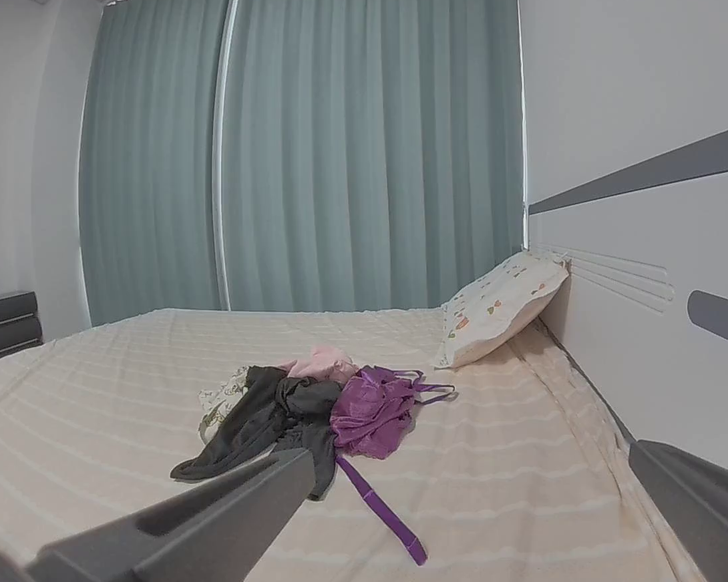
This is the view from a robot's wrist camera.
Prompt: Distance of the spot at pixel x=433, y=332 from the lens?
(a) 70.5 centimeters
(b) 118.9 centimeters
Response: (b)

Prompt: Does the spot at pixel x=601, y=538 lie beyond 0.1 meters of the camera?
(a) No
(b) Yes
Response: (b)

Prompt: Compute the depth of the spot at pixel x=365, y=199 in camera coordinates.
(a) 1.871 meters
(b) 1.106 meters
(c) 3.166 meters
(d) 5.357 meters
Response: (a)

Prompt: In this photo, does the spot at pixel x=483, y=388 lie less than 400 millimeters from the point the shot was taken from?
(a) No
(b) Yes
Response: (a)

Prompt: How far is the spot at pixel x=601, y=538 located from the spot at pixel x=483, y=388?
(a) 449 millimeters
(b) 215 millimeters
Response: (a)

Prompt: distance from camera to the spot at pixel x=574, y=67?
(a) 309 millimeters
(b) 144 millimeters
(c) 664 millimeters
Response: (c)

